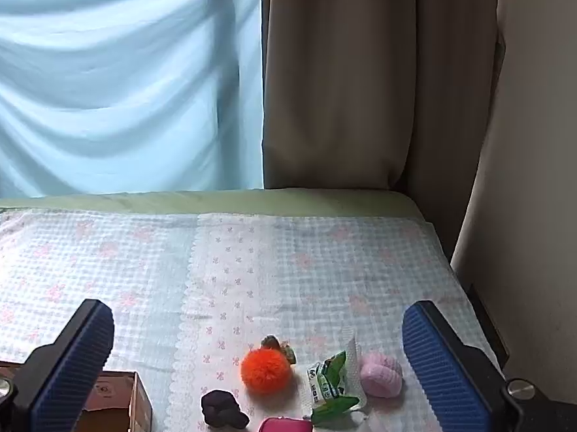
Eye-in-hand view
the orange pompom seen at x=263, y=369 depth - 54.6 cm
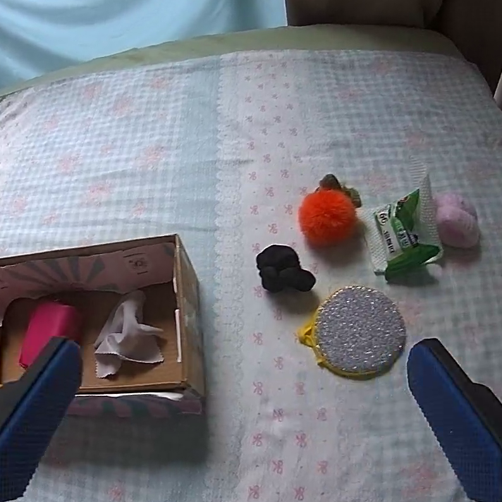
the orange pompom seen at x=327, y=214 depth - 46.4 cm
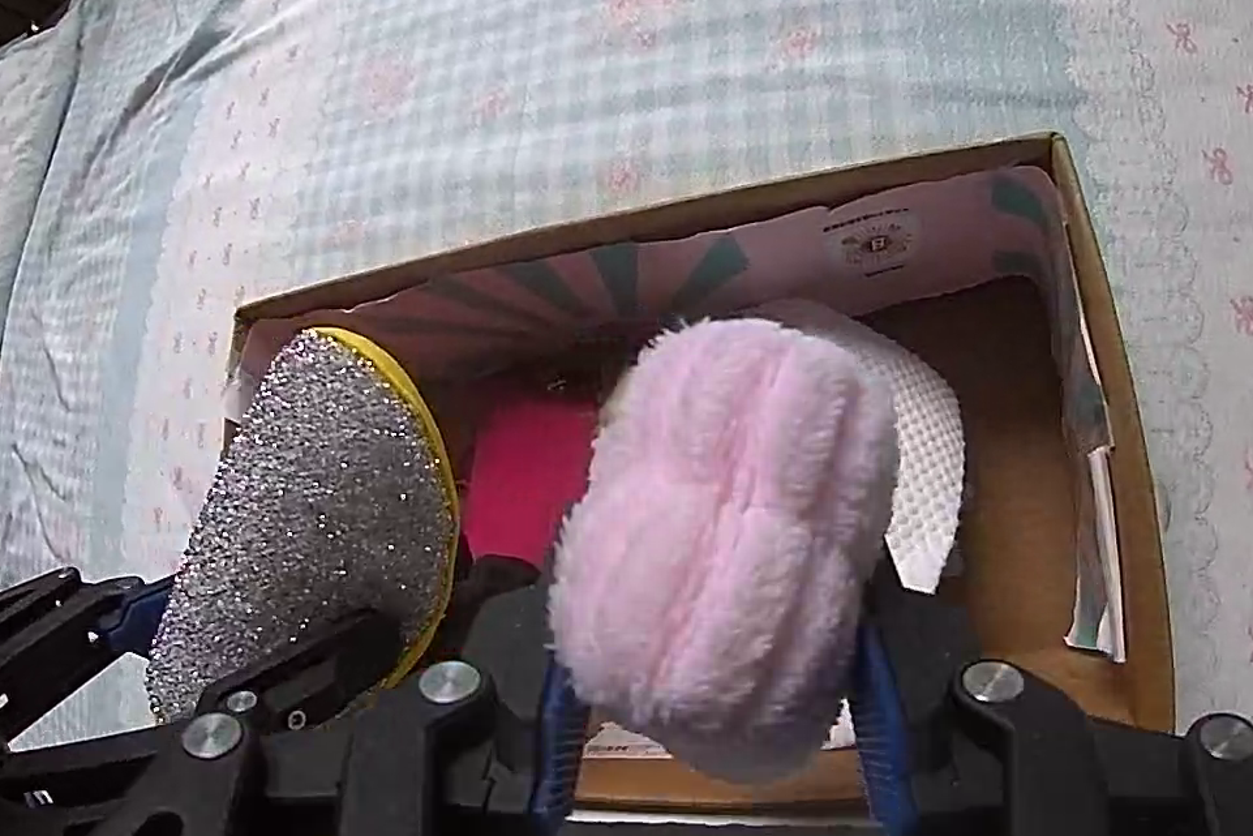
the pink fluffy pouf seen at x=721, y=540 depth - 9.0 cm
